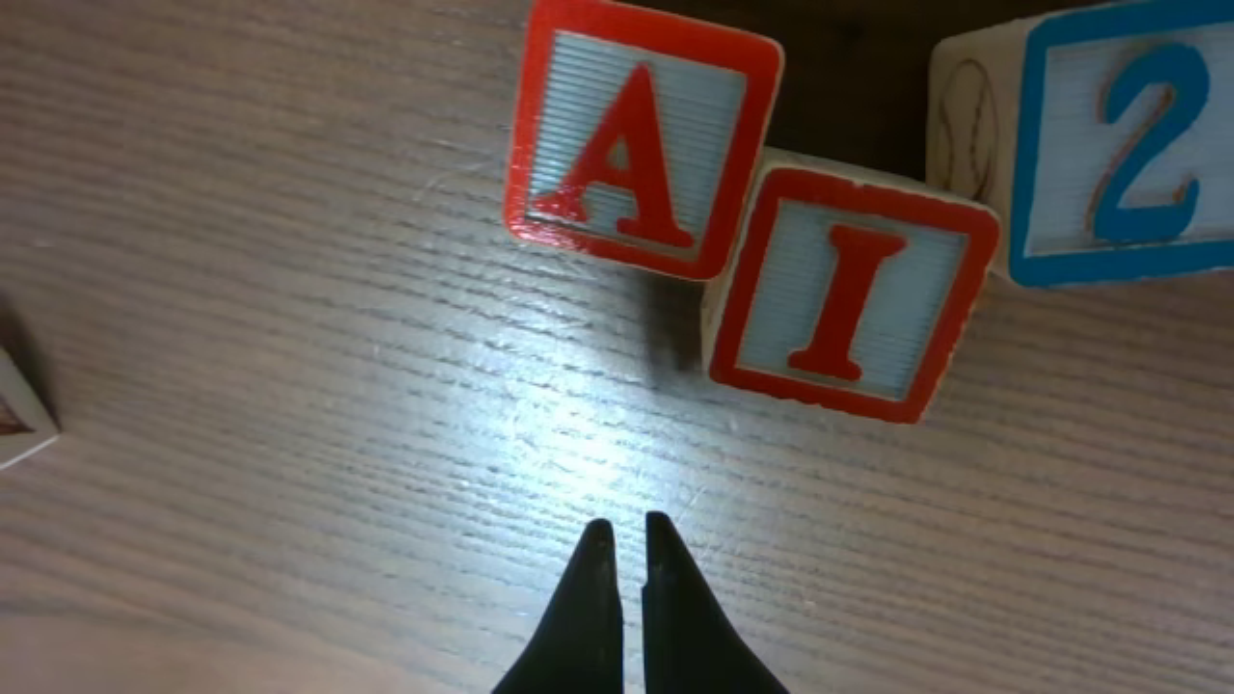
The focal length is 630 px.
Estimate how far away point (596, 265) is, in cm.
11.1
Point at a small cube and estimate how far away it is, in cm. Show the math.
Location: (837, 301)
Edge pixels: (804, 402), (884, 175)
Apparent span = sqrt((884 - 804)^2 + (402 - 175)^2) = 241 px
True span ≈ 3.0 cm
Distance = focal length * true span / apparent span = 630 * 3.0 / 241 = 7.8 cm
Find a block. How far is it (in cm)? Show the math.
Location: (648, 87)
Edge pixels: (517, 108), (755, 164)
Apparent span = sqrt((755 - 517)^2 + (164 - 108)^2) = 244 px
True span ≈ 2.9 cm
Distance = focal length * true span / apparent span = 630 * 2.9 / 244 = 7.5 cm
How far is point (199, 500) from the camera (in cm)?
14.4
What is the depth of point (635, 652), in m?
0.143
